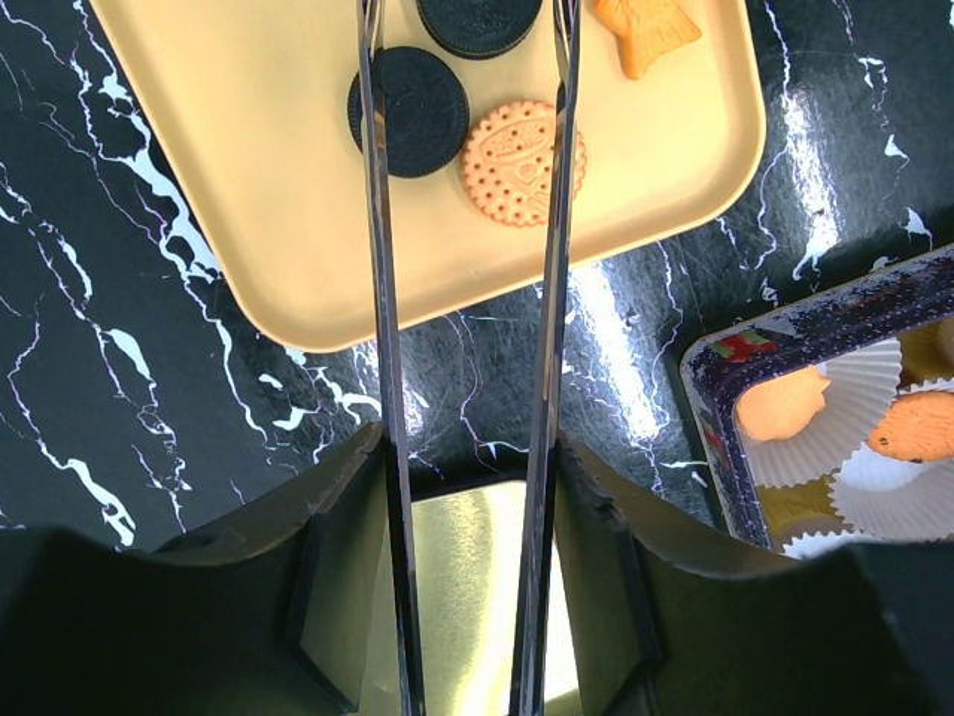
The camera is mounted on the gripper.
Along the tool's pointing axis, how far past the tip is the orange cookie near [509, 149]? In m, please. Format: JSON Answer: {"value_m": 0.123}
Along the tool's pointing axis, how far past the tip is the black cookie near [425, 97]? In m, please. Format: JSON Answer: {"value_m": 0.132}
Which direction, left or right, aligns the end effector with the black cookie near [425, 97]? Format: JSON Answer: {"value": "left"}
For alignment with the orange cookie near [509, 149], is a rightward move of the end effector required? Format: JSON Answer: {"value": true}
